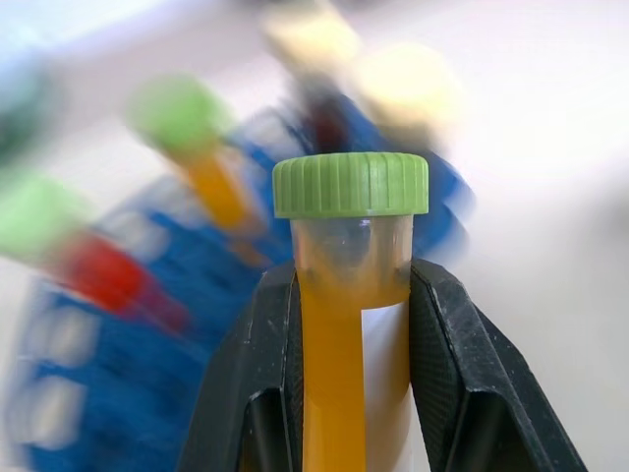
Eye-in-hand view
**If you stretched a string from pixel (340, 52) straight to the green cap near (351, 184), how long would it be in cm? Just the number.**
13.4

**Pixel (291, 148) is how far from pixel (407, 403) in cm? Just the number.**
18.3

**Looking at this photo, is pixel (303, 66) farther from the camera than the green cap near (351, 184)? Return a boolean.**
true

**Find the distance between pixel (291, 148) and the camera. Give it in cm. Just the number.**
24.0

**how far is pixel (204, 223) from pixel (303, 66) in real life
Give it in cm. Just the number.**
10.1

**Please tell me the depth of pixel (204, 223) as seen from the camera. Give it in cm. Just the number.**
22.2

